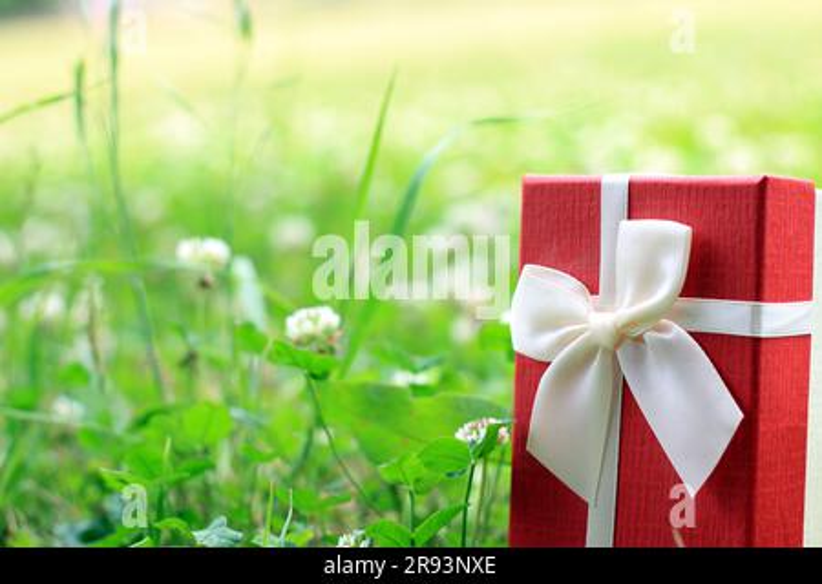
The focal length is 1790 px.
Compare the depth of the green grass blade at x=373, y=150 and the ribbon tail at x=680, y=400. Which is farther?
green grass blade
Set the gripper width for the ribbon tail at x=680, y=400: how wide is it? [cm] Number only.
2.7
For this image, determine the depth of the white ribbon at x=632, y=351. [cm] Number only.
58.8
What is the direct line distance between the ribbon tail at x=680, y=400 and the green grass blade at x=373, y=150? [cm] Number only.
17.8
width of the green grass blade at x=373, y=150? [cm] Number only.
0.4
